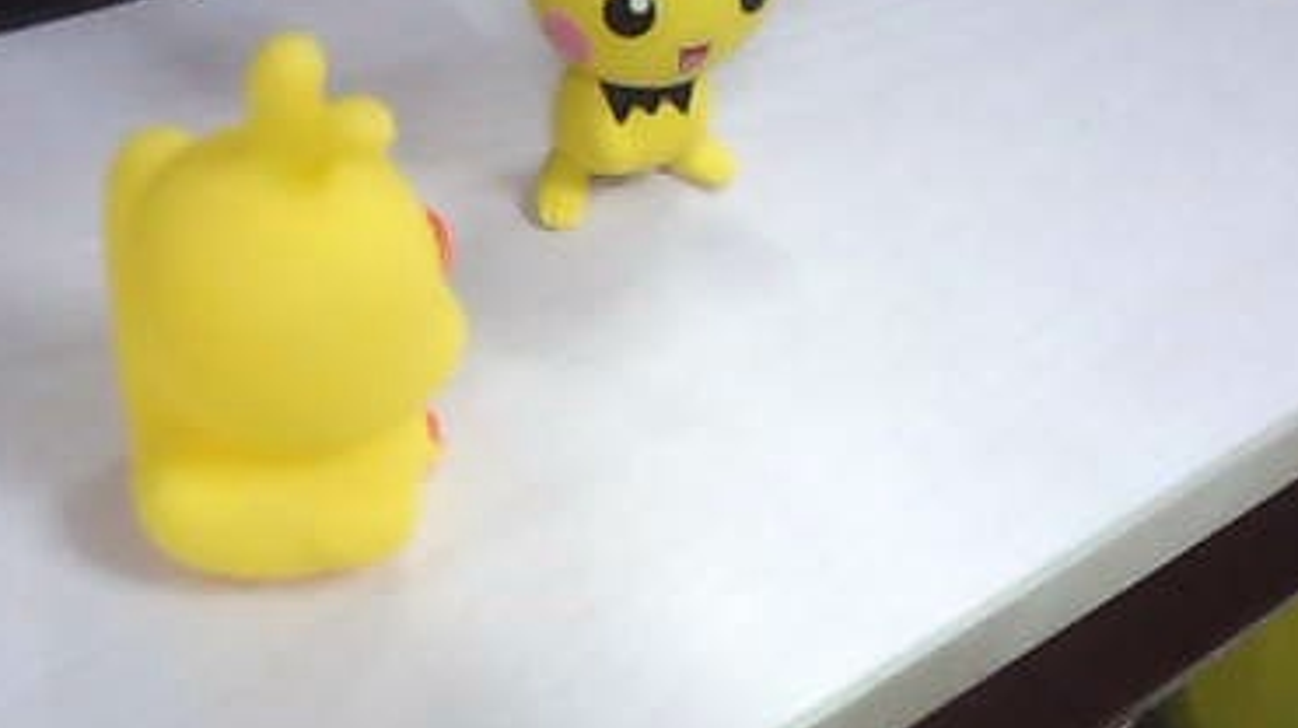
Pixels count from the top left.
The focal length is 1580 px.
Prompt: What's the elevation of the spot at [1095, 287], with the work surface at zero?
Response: Relative to the work surface, the height of the spot at [1095, 287] is 0 mm.

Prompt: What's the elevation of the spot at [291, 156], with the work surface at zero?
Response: The spot at [291, 156] is 52 mm above the work surface.

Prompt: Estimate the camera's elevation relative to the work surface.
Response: The lens's height over the work surface is 157 mm.

